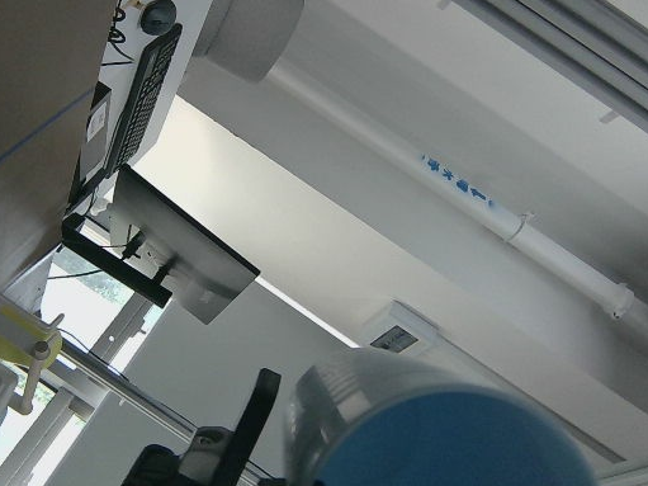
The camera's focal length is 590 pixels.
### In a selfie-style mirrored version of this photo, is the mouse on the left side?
no

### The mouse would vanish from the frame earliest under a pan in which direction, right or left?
right

